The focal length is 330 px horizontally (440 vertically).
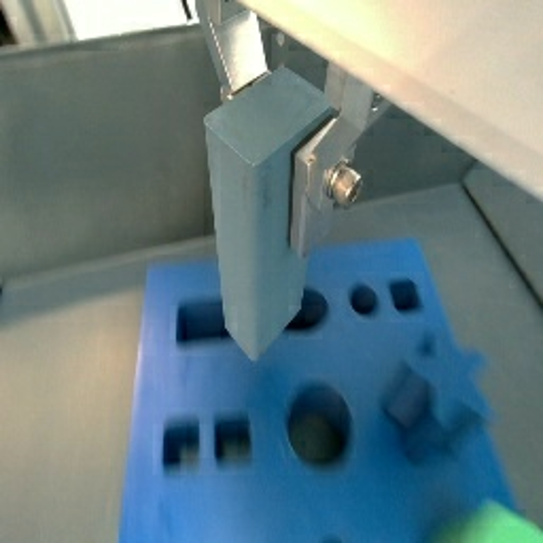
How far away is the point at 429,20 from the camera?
0.07 m

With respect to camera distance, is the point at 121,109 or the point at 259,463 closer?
the point at 259,463

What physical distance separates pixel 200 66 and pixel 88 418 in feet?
0.78

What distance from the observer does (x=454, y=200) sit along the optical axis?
373mm

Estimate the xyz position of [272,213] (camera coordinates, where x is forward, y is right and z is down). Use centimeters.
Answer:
(13.1, 0.3, -1.7)

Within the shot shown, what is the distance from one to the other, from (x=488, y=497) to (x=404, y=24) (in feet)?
0.70

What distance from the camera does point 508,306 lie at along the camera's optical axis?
309 millimetres

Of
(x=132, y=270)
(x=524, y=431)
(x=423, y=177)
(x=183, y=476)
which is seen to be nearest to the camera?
(x=183, y=476)

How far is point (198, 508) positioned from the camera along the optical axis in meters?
0.19

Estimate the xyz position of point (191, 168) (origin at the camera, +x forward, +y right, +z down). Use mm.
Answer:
(315, -70, -73)

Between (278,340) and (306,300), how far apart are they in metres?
0.04

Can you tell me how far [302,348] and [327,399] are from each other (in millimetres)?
32

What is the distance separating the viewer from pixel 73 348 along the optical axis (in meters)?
0.29

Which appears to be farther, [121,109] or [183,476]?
[121,109]

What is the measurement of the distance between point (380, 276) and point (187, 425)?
0.551 ft

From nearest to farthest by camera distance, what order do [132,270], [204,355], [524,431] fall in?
[204,355], [524,431], [132,270]

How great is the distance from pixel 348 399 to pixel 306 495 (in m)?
0.05

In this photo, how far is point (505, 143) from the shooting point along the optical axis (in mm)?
63

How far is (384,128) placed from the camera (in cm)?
33.0

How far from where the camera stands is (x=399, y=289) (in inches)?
10.62

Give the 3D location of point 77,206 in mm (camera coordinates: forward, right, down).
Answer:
(307, -175, -45)

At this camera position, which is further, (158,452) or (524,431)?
(524,431)

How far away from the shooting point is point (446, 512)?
18.9 cm
